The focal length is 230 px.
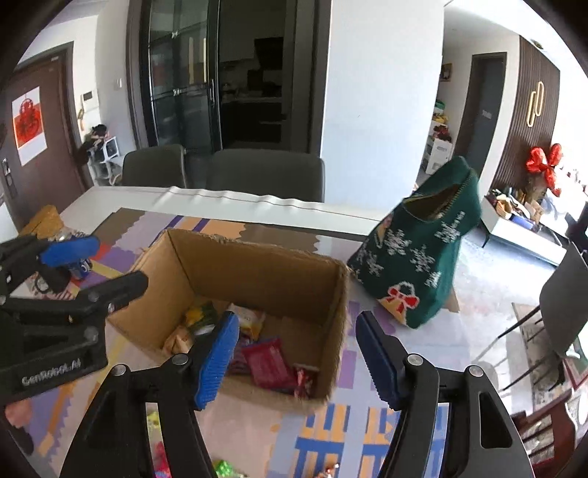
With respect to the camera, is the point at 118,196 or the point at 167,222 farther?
the point at 118,196

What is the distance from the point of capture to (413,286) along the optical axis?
290mm

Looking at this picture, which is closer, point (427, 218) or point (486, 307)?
point (427, 218)

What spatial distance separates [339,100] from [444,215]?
1.068 meters

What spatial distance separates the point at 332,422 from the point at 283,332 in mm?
150

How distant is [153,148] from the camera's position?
28.82 inches

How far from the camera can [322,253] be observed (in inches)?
18.39

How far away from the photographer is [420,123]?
96.1 centimetres

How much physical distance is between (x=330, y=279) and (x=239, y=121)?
3.459 meters

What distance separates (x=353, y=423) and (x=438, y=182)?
346mm

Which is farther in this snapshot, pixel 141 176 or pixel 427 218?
pixel 141 176

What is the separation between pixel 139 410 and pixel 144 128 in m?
2.129

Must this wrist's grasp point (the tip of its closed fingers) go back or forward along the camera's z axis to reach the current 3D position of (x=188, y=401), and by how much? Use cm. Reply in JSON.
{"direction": "back", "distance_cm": 7.5}

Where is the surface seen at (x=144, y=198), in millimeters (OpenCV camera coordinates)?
(-524, -188, 633)

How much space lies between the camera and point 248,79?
2.740 meters

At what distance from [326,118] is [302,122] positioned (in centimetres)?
27.5

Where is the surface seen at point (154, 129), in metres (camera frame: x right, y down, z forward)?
(-1.186, -1.025, 1.397)

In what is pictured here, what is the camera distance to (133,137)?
4.474ft

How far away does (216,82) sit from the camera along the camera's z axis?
1112 millimetres

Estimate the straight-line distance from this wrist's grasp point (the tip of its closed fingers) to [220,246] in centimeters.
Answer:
16.5

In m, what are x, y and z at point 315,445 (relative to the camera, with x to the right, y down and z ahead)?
(0.022, 0.242, 0.209)

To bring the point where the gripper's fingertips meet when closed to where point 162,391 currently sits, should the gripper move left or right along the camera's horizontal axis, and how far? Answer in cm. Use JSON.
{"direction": "left", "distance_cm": 4.6}

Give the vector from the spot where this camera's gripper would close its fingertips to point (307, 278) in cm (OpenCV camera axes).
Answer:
(1.0, -0.7, 13.3)

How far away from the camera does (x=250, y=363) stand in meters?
0.269

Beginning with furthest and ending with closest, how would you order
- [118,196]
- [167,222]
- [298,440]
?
1. [118,196]
2. [167,222]
3. [298,440]

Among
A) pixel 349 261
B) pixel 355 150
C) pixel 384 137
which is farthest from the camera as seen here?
pixel 355 150

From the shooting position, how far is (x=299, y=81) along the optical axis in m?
1.117
